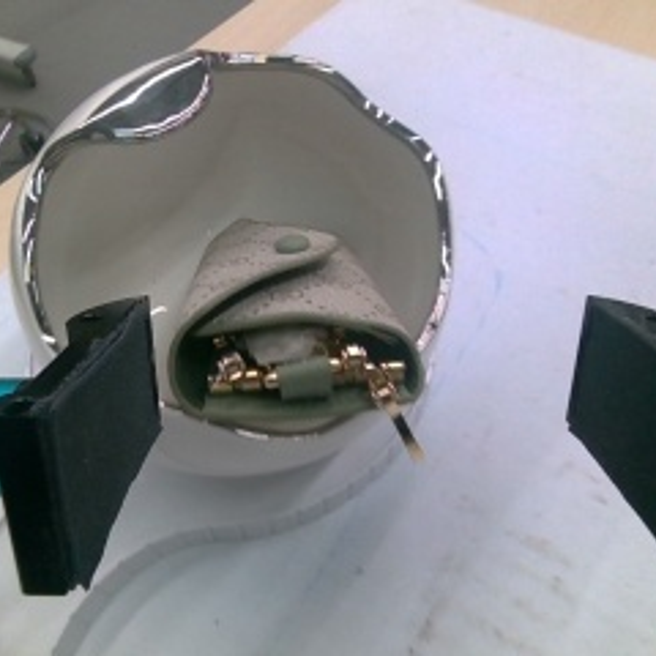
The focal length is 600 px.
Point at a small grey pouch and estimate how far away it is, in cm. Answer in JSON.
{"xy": [288, 334], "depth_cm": 14.2}
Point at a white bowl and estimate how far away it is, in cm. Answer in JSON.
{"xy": [225, 138], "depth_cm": 21.3}
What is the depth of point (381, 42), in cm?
37.7
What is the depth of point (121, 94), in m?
0.161
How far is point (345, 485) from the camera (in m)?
0.208
